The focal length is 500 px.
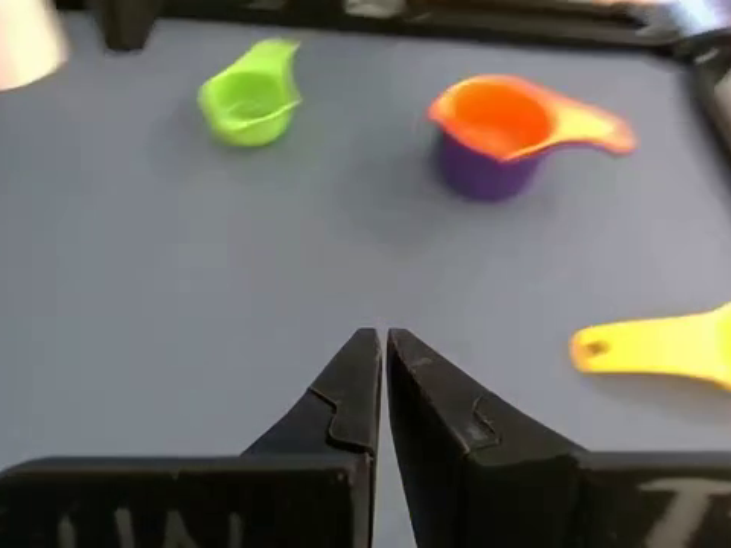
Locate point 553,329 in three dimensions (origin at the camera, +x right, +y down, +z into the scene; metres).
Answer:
(0.120, 0.036, 0.323)

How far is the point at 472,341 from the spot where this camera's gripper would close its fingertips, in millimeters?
213

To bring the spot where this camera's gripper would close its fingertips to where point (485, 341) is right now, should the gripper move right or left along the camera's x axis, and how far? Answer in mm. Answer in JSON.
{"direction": "right", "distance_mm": 68}

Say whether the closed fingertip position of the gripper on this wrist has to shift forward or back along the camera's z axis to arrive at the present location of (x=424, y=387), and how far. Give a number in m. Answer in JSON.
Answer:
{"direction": "back", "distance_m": 0.031}

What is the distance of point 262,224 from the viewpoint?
0.35 meters

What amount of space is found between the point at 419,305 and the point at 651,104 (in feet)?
1.06

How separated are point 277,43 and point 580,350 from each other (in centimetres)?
34.1

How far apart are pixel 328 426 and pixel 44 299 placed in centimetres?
30.2

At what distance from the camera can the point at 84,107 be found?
1.295ft

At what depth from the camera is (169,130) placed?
390 mm

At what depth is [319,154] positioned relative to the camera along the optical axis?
391 millimetres

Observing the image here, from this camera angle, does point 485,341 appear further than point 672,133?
No

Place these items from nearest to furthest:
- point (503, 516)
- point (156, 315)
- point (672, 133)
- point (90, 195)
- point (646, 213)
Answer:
point (503, 516)
point (156, 315)
point (90, 195)
point (646, 213)
point (672, 133)

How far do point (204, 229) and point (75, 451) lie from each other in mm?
157

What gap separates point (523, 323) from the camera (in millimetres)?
324

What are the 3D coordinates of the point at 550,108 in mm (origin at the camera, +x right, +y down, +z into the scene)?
(130, -117, 355)

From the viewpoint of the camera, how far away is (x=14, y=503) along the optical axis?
0.112ft

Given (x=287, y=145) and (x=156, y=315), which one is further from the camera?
(x=287, y=145)

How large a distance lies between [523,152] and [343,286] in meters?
0.15

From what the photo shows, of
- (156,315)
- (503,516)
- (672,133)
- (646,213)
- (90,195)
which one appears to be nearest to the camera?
(503,516)

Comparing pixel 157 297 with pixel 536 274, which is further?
pixel 536 274

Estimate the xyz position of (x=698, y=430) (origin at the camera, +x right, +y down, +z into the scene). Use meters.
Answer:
(0.193, 0.091, 0.295)

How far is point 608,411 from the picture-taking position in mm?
296

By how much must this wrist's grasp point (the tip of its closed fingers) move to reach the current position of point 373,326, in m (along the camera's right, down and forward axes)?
(-0.001, 0.014, 0.201)

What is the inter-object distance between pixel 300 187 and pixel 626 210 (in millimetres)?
250

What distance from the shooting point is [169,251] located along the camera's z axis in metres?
0.33

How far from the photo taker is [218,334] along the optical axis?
29.7cm
